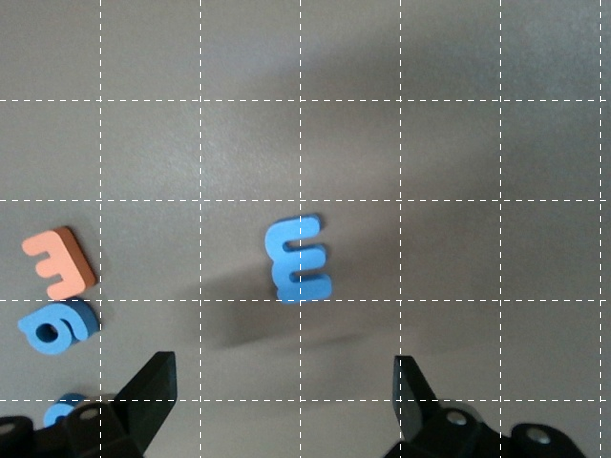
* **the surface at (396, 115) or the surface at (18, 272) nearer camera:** The surface at (396, 115).
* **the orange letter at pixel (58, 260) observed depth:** 167 mm.
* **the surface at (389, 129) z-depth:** 148 mm.
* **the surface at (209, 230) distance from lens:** 165 mm.
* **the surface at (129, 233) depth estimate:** 168 mm.
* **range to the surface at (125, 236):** 169 mm.
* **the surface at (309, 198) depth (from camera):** 157 mm.
